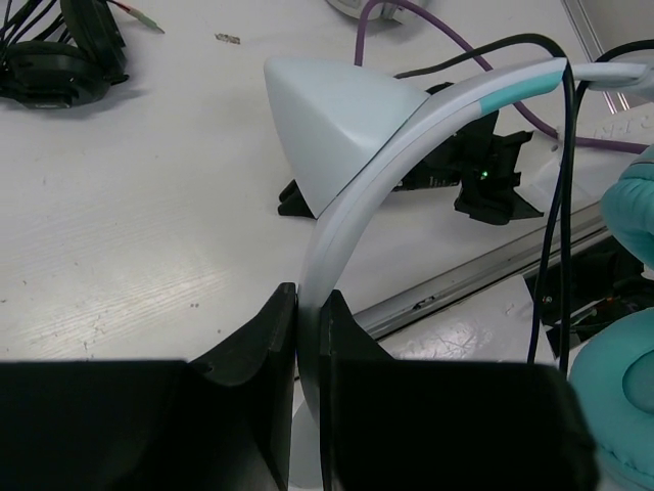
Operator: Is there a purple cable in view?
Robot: Yes, there is.
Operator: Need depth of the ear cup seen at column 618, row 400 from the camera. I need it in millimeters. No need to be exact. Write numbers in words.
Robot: one hundred fifty-six millimetres
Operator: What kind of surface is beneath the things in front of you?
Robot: They are over a white, slightly scuffed tabletop.
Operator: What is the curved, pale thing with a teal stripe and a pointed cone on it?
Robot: It is the headband of a pair of headphones with a cat-ear decoration.
